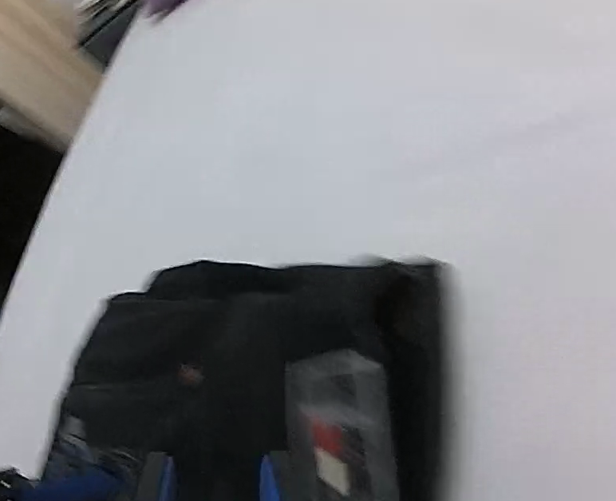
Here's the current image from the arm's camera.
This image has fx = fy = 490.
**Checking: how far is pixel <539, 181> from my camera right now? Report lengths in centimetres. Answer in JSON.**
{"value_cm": 23.1}

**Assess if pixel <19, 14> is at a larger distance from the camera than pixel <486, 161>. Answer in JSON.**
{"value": true}

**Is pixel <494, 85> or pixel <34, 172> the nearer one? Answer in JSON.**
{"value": "pixel <494, 85>"}

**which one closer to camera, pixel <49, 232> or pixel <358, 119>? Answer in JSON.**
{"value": "pixel <358, 119>"}

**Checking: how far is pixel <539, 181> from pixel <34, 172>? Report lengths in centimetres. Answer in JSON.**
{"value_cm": 125.8}

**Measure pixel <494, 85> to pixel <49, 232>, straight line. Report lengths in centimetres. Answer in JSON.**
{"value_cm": 50.7}

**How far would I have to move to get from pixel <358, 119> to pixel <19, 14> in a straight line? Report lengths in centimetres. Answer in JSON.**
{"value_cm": 168.0}

